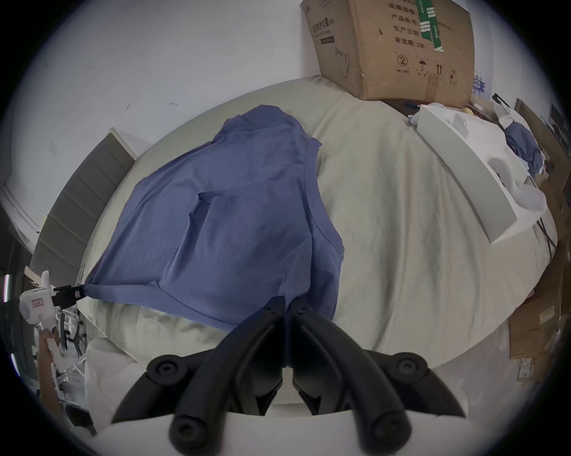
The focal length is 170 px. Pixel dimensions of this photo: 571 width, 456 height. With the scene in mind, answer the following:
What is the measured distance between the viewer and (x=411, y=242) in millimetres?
154

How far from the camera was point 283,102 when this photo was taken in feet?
1.577

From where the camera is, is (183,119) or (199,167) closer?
(199,167)

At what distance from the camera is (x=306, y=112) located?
1.243 feet

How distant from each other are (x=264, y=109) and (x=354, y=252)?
0.388 metres

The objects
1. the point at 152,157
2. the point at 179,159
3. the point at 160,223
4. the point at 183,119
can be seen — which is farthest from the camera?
the point at 183,119

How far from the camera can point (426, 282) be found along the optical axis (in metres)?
0.128

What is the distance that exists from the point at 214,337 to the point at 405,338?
0.644ft

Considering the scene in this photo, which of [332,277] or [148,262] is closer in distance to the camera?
[332,277]

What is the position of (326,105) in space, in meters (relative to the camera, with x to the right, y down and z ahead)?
(0.116, -0.348, 0.388)

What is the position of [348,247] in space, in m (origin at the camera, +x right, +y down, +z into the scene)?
(0.067, 0.021, 0.172)

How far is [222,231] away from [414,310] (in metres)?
0.244

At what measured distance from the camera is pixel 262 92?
0.674 meters

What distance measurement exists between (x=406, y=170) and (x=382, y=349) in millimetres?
238

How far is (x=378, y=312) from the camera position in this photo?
0.425 ft

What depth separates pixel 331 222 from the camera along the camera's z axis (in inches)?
7.09

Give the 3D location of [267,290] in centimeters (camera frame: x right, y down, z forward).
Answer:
(-1.7, 6.1, 15.9)

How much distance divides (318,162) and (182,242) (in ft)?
0.800

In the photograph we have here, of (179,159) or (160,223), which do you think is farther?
(179,159)

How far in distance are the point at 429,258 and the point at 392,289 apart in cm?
5.9

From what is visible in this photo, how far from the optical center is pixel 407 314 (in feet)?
0.391

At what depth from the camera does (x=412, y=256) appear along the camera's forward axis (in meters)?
0.146

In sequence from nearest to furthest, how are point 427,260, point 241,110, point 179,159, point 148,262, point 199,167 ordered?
point 427,260 < point 148,262 < point 199,167 < point 179,159 < point 241,110
